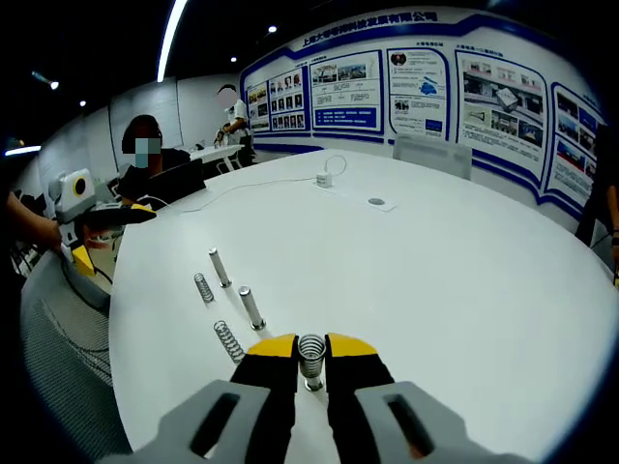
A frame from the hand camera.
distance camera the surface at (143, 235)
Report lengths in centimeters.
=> ~40.4 centimeters
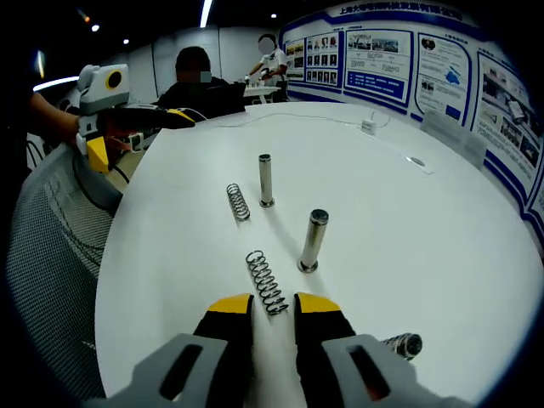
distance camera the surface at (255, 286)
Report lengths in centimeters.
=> ~13.0 centimeters
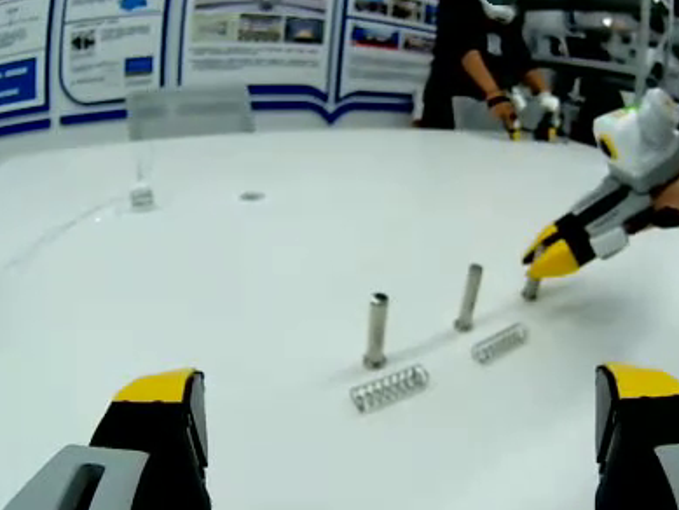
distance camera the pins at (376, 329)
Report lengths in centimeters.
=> ~24.2 centimeters
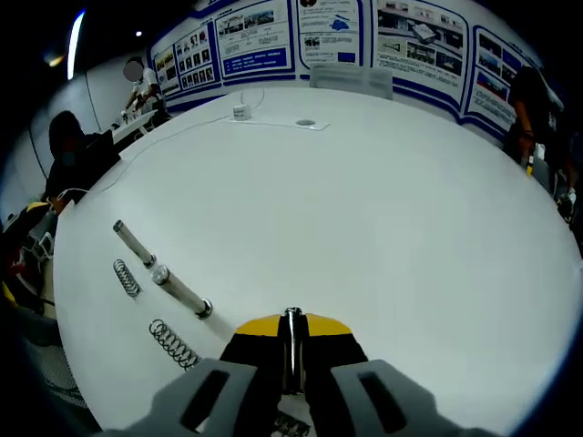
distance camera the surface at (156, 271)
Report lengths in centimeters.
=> ~8.3 centimeters
